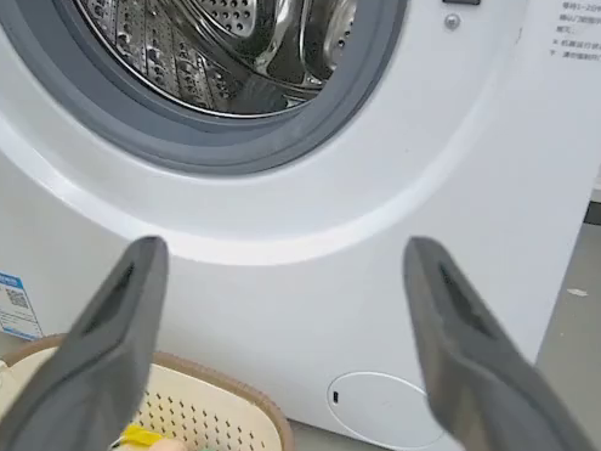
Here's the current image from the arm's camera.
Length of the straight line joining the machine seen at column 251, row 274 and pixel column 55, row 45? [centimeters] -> 26.0
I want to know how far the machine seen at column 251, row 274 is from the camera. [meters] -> 0.522
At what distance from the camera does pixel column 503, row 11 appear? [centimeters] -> 35.3
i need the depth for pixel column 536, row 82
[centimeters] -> 35.4
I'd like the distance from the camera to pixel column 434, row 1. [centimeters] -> 36.5
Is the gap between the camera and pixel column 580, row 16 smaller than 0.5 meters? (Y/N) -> Y
